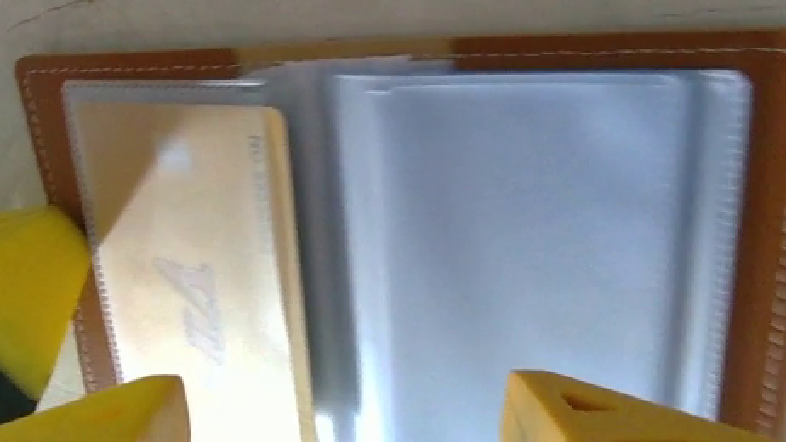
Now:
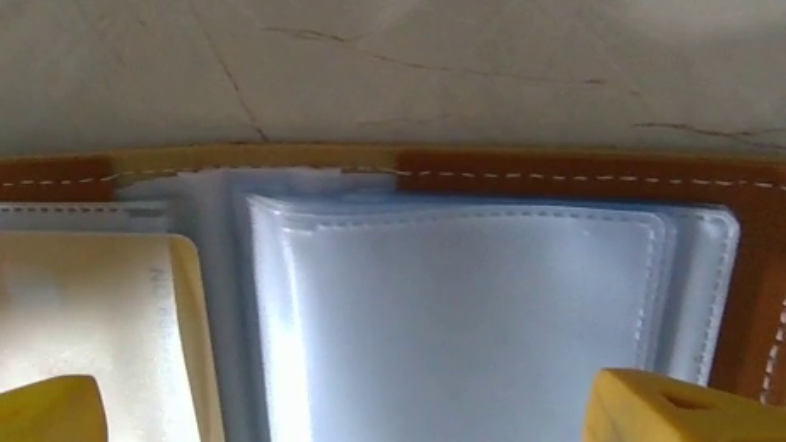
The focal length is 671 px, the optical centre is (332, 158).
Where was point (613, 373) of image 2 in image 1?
on the gripper
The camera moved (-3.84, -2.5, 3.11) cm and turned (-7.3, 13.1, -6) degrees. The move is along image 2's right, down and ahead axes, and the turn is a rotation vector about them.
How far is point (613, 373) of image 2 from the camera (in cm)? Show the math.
Same point in image 1: it moves with the camera, so can't triangulate
Depth ≈ 8.7 cm
